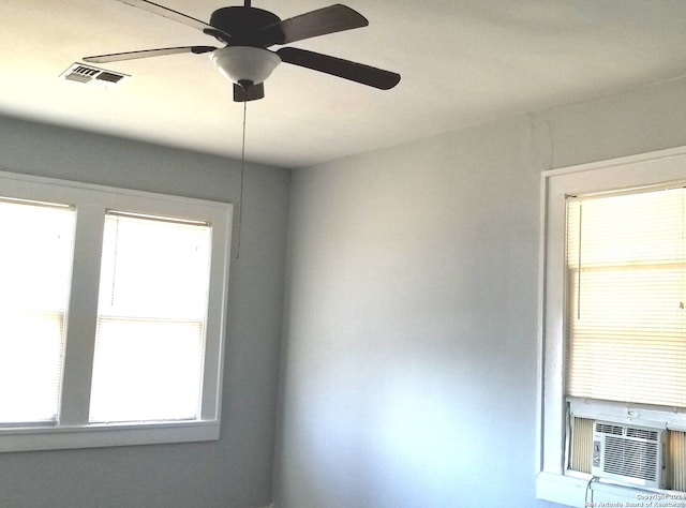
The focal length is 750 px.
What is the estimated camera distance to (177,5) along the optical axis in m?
2.66

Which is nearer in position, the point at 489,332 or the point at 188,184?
the point at 489,332

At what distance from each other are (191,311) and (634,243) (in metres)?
2.79

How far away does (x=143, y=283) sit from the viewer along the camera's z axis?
468 centimetres

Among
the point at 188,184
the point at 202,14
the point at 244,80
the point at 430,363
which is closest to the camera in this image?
the point at 244,80

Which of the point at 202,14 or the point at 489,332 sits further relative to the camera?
the point at 489,332

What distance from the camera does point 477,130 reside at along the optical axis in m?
4.00

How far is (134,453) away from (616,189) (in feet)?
10.4

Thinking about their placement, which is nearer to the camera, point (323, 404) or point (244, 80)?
point (244, 80)

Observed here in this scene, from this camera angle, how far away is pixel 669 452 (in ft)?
10.1

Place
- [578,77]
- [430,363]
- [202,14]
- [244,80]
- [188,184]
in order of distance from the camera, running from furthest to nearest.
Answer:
[188,184] → [430,363] → [578,77] → [202,14] → [244,80]

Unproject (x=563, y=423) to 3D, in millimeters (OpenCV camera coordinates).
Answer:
(1006, 776, 3418)

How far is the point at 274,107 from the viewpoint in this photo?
387 centimetres

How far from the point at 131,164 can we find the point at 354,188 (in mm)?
1406

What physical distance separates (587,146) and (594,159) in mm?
77

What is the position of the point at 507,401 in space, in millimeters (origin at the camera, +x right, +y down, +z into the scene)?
(808, 724, 3676)

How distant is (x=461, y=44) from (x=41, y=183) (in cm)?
263

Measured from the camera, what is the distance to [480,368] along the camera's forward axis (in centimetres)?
382

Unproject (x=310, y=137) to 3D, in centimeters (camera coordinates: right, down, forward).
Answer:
(-19, -69, 444)

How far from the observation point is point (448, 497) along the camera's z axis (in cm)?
390

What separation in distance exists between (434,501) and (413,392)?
58 cm

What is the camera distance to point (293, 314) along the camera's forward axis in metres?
5.18

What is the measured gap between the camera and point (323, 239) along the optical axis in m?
5.00
